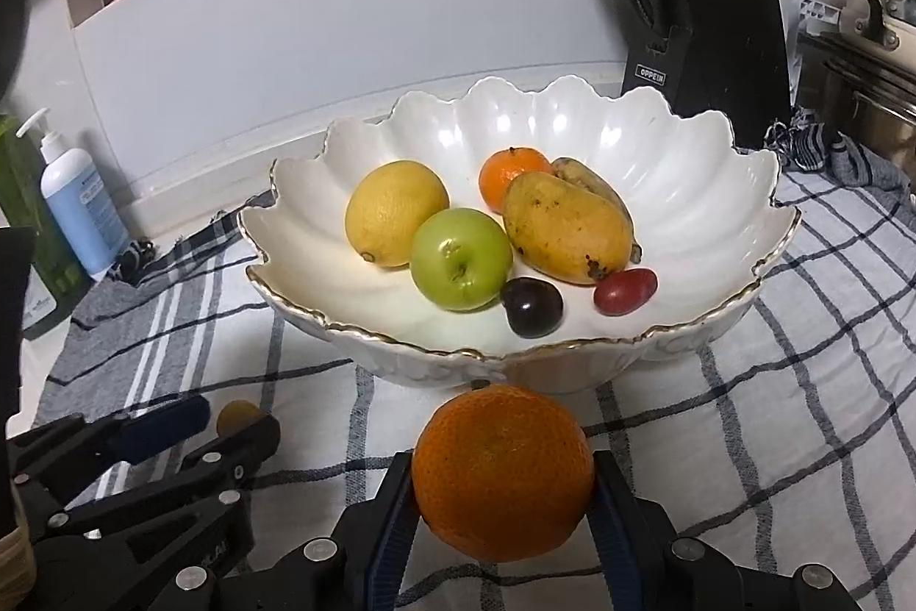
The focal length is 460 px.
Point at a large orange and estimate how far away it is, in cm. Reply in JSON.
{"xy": [503, 470], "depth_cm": 9.6}
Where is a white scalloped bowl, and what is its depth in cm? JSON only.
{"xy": [716, 169], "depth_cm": 23.9}
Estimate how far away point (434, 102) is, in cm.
30.7
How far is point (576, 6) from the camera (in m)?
0.34
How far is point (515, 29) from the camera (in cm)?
34.4
